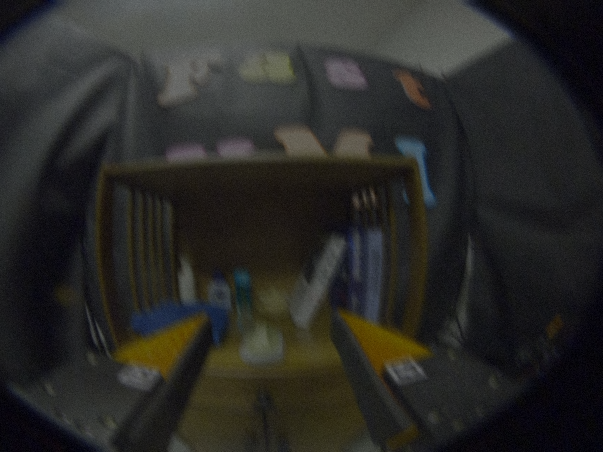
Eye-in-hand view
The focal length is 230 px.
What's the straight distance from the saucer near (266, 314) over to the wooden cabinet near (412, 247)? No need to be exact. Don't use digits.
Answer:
Forty centimetres
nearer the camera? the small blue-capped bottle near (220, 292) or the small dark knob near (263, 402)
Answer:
The small dark knob
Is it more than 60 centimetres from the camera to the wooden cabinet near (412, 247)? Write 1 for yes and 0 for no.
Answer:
0
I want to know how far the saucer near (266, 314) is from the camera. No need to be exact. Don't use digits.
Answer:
Fifty-five centimetres
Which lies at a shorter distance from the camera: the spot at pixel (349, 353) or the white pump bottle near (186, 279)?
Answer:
The spot at pixel (349, 353)
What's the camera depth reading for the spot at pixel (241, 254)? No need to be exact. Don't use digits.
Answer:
Sixty-five centimetres
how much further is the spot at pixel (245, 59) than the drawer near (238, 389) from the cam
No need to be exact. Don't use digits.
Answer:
Forty-seven centimetres
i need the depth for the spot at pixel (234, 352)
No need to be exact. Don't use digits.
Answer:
Thirty-six centimetres
